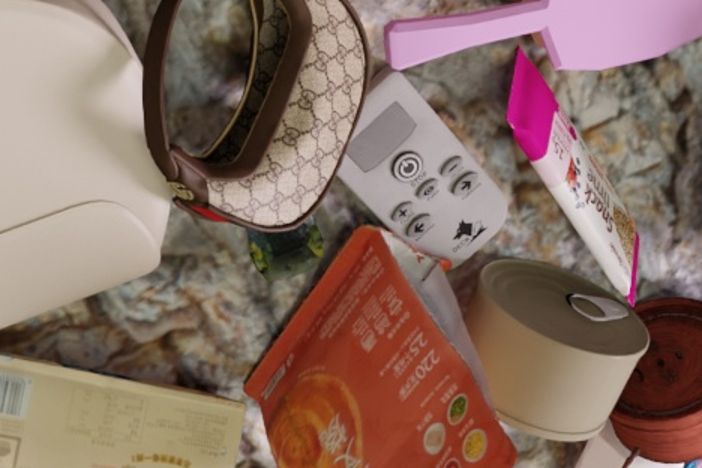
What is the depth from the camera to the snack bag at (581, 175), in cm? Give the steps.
Edges: (512, 80), (638, 282)
Physical size parallel to the image plane ~ 16.4 cm
Size in the image = sqrt((638 - 512)**2 + (282 - 80)**2) = 238 px
Focal length ~ 1380 px
Distance = focal length * physical size / size in the image = 1380 * 16.4 / 238 = 95.1 cm
